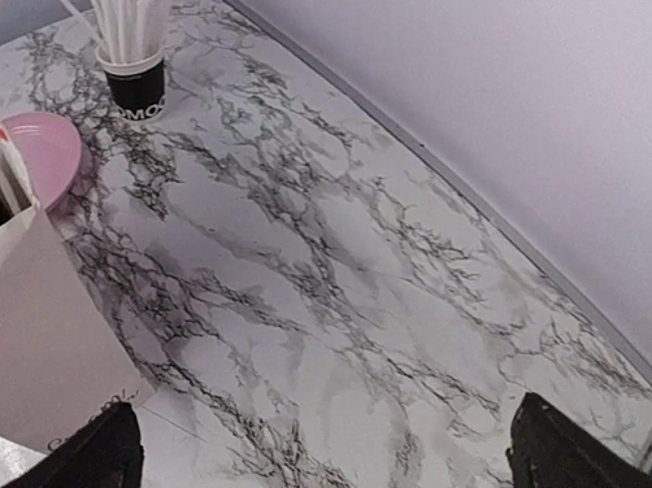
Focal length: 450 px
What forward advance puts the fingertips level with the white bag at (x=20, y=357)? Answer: It's 3.0 inches.
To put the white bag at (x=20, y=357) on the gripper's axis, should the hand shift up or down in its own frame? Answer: You'd move down.
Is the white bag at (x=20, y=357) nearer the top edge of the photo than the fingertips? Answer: Yes.
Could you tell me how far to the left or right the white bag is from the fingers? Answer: Roughly 6.4 inches left for the white bag.
